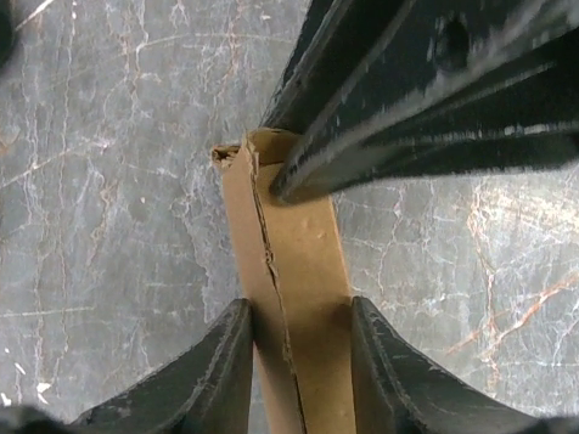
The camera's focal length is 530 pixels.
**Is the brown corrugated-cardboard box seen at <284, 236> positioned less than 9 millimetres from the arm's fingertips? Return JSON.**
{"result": false}

